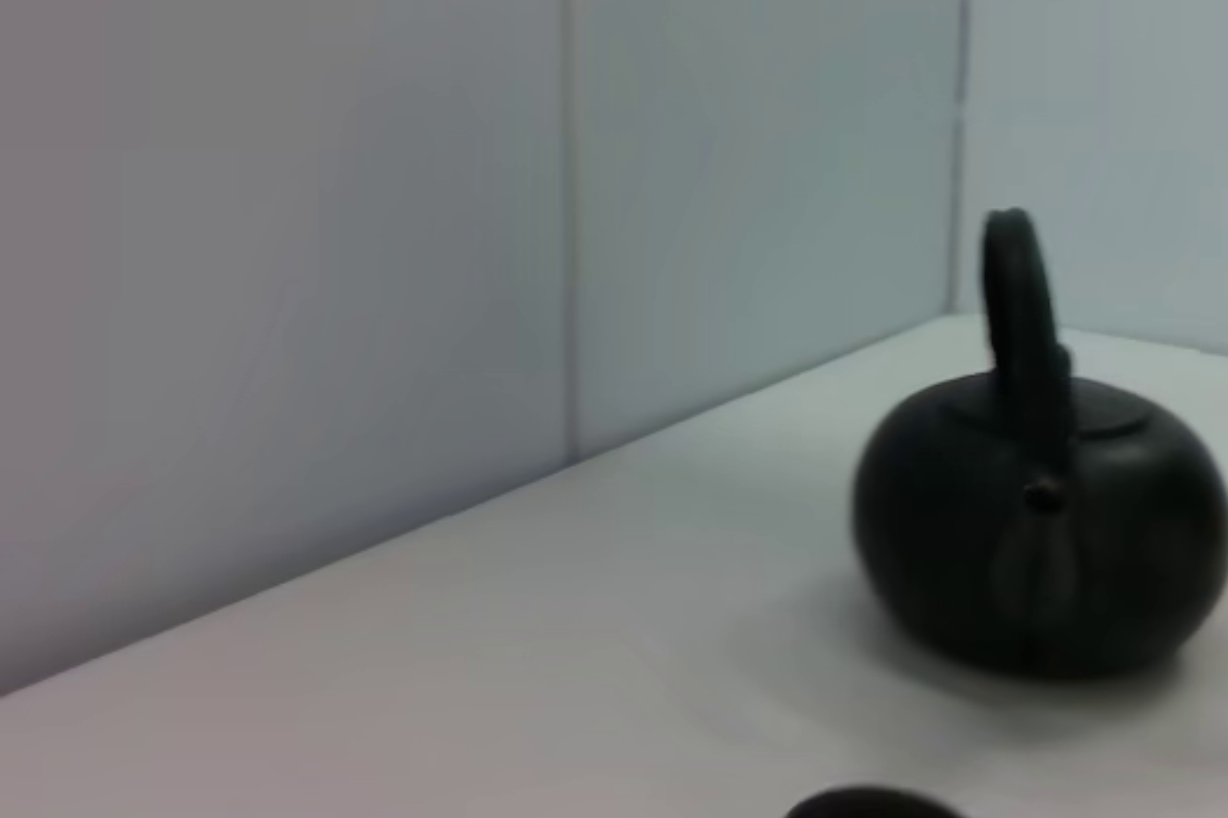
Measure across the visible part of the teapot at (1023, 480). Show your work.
Actual size ≈ 11.5 cm
Endpoints: (877, 594), (1134, 394)
Size in the image = √((1134 − 877)² + (594 − 394)²) = 326 px
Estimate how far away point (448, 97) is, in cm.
59.2
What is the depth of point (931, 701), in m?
0.47
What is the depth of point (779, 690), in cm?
47.8
